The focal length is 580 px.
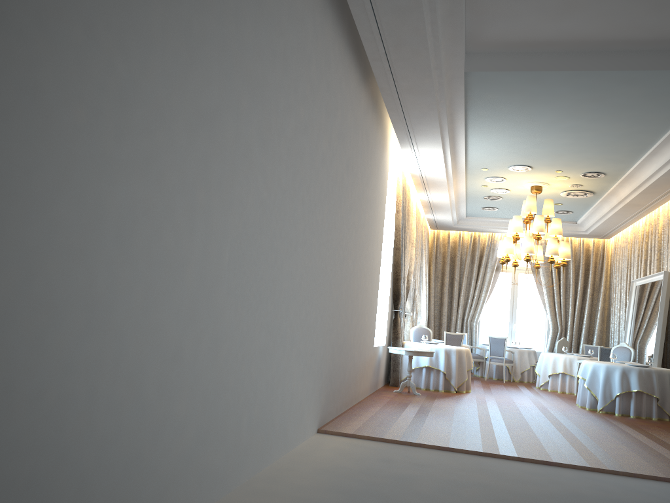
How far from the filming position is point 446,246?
17.2 meters

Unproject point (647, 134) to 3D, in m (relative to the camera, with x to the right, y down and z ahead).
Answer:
(4.66, -1.74, 8.66)

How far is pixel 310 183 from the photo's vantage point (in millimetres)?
5291

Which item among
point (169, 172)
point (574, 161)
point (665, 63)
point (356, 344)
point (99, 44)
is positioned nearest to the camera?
point (99, 44)

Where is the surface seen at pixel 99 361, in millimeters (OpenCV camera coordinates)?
(-977, 455, 2409)

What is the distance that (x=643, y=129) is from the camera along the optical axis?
27.8 feet

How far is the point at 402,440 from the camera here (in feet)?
19.6

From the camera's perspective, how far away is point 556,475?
17.1ft

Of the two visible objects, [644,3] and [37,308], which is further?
[644,3]

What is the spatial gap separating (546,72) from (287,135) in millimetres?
3942

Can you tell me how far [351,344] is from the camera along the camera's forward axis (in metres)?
7.63

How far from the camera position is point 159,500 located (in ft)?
9.75

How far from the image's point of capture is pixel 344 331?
718 cm

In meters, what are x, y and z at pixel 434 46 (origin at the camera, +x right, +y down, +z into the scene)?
(1.06, -2.16, 6.14)

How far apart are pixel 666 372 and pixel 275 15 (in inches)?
357

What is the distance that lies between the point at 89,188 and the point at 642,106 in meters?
7.55

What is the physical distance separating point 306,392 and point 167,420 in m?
2.73

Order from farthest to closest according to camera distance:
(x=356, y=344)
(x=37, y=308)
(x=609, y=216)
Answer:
(x=609, y=216) → (x=356, y=344) → (x=37, y=308)

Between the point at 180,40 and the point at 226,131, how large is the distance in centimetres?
69

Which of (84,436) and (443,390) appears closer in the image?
(84,436)

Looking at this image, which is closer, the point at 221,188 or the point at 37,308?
the point at 37,308

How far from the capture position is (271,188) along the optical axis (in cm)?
429

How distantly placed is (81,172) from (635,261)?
46.6 ft
